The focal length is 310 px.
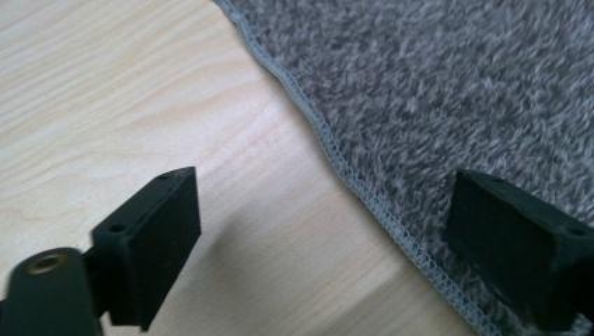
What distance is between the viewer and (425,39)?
12.9 centimetres

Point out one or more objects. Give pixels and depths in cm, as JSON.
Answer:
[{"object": "cloth", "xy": [456, 84], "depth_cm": 12.0}]

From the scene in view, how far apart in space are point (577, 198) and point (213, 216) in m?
0.123

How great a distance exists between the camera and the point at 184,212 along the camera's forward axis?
0.083 m

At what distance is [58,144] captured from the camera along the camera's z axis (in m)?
0.129

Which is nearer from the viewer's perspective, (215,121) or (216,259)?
(216,259)

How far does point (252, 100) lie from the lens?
130mm

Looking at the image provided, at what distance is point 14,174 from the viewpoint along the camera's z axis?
0.125 m

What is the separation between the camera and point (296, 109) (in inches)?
4.97

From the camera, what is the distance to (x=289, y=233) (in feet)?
0.355

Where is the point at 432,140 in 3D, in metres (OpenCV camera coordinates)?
(0.049, -0.010, 0.111)

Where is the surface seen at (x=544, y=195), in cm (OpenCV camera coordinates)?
(7.7, 0.8, 9.4)

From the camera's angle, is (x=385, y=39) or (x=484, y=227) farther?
(x=385, y=39)

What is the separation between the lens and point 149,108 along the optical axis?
0.132m

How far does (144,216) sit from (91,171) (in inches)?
2.98

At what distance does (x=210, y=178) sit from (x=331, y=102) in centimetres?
5.6

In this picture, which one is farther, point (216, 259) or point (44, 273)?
point (216, 259)

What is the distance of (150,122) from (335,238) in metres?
0.091
